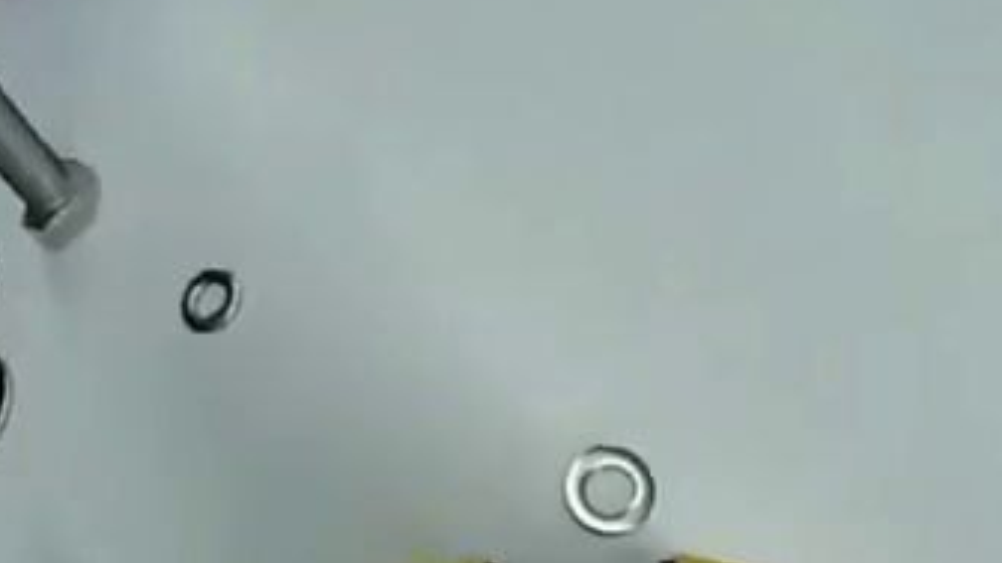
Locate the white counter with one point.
(806, 49)
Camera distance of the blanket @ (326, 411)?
The camera can't see the blanket from here.
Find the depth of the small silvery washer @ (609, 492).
13.8 cm, roughly.
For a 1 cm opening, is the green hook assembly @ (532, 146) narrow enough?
There isn't a green hook assembly in this view.
